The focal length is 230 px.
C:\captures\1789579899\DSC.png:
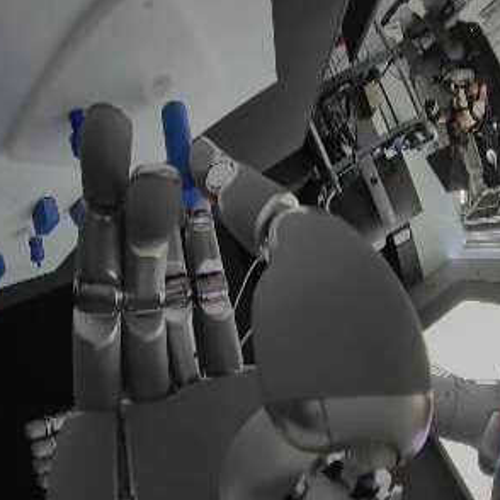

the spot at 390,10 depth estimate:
49.8 inches.
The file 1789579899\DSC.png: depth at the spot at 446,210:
107.5 inches.
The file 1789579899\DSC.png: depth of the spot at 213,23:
4.3 inches.
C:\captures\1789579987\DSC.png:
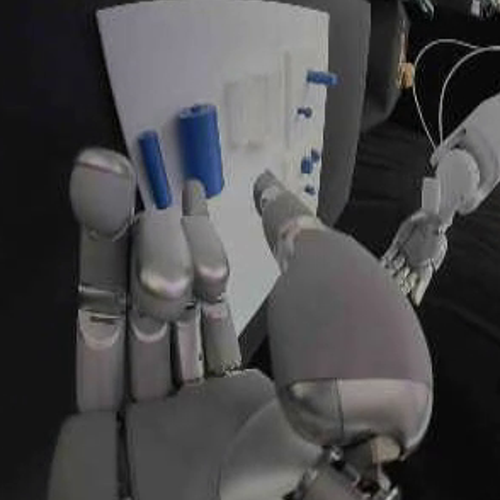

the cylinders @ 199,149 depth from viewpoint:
6.7 inches.
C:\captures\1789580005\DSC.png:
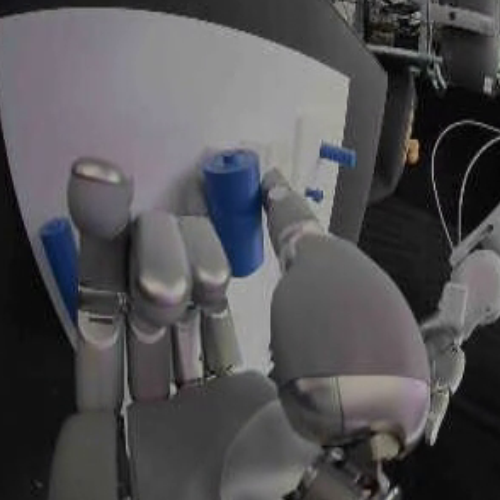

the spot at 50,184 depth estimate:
3.1 inches.
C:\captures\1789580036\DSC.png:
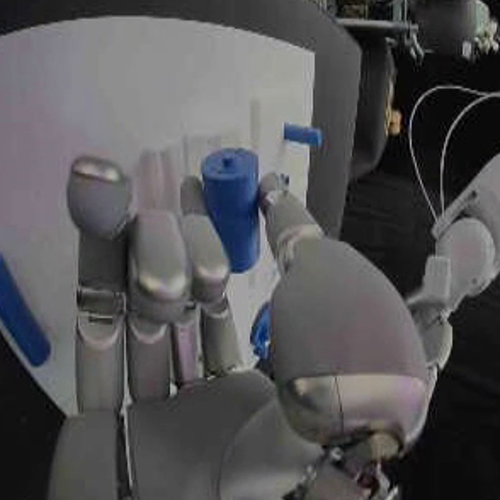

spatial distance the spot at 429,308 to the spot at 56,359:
16.6 inches.
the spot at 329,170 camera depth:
19.0 inches.
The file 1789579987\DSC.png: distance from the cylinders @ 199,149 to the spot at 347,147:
24.9 inches.
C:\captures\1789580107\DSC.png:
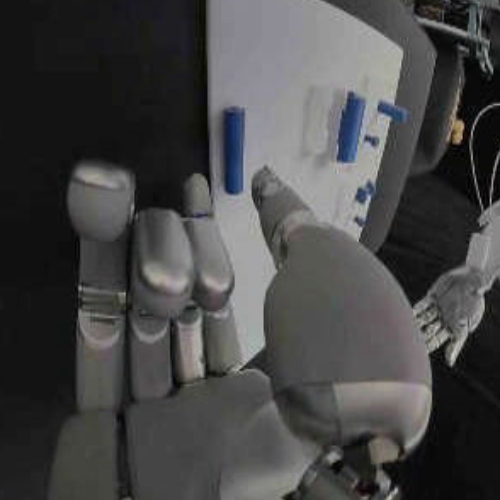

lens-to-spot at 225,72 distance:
5.3 inches.
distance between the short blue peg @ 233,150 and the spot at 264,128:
1.8 inches.
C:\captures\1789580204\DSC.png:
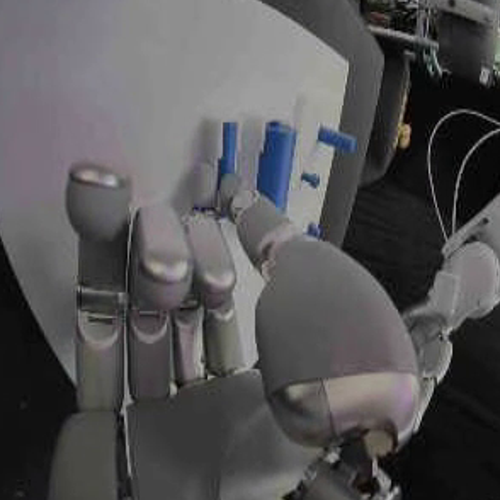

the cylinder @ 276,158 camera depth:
6.0 inches.
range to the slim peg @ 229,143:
4.9 inches.
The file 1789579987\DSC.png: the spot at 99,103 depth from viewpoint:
4.8 inches.
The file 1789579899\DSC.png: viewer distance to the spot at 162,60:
4.4 inches.
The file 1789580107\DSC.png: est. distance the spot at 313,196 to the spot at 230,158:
5.8 inches.
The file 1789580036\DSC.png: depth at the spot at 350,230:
73.5 inches.
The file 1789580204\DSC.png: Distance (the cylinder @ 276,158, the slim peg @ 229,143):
1.6 inches.
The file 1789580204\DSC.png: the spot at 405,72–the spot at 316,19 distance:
55.2 inches.
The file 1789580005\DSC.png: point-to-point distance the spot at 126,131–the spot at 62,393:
5.5 inches.
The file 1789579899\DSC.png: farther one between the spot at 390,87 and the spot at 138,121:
The spot at 390,87.
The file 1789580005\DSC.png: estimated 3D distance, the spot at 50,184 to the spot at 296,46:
8.6 inches.
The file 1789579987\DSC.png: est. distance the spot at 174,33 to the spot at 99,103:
2.8 inches.
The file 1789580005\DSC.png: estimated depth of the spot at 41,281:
3.4 inches.
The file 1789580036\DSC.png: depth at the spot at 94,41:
3.2 inches.
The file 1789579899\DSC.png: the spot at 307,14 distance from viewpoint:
5.5 inches.
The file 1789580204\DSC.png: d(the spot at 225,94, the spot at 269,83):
1.9 inches.
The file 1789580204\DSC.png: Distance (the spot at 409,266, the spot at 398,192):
56.2 inches.
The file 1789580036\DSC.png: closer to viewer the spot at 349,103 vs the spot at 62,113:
The spot at 62,113.
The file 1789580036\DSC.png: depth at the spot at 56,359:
4.2 inches.
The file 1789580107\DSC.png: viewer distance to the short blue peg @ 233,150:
5.8 inches.
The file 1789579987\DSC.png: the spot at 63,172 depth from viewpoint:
4.6 inches.
